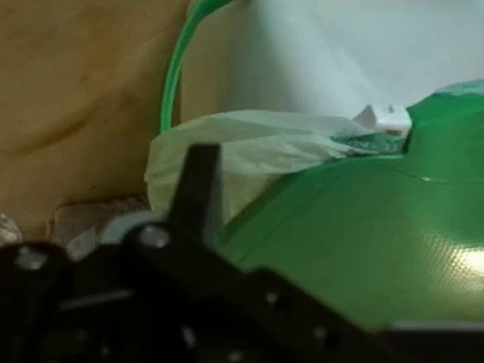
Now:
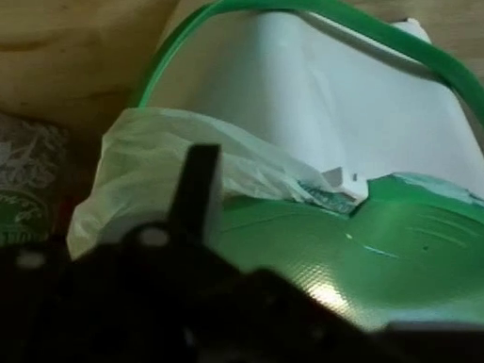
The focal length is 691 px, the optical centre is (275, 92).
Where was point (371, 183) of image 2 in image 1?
[412, 109]
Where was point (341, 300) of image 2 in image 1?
[444, 251]
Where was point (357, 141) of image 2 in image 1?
[394, 80]
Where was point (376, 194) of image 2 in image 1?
[421, 118]
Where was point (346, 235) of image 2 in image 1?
[409, 175]
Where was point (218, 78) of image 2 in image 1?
[234, 76]
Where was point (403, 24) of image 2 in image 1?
out of view
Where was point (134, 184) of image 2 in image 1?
hidden
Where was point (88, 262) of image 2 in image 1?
on the gripper
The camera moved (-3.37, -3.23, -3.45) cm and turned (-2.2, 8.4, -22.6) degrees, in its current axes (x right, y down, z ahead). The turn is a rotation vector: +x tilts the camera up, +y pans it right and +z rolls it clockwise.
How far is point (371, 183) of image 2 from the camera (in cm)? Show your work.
Match in image 1: (412, 109)
Lens distortion: small
Without the rotation = (412, 109) rotated by (2.2, -8.4, 22.6) degrees = (300, 114)
Disparity in x = 300 − 371 = -71 px
Pixels from centre = 300 − 275 = 25 px
Depth = (focal length × move right − pixels from centre × move ahead) / disparity = (691 × (-3.37) − 25 × (-3.45)) / (-71) = (-2328.67 − (-86.25)) / (-71) = -2242.42 / (-71) = 31.6 cm
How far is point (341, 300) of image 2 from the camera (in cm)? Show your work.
Match in image 1: (444, 251)
Lens distortion: small
Without the rotation = (444, 251) rotated by (2.2, -8.4, 22.6) degrees = (275, 253)
Disparity in x = 275 − 341 = -66 px
Pixels from centre = 275 − 275 = 0 px
Depth = (focal length × move right − pixels from centre × move ahead) / disparity = (691 × (-3.37) − 0 × (-3.45)) / (-66) = (-2328.67 − 0) / (-66) = -2328.67 / (-66) = 35.3 cm
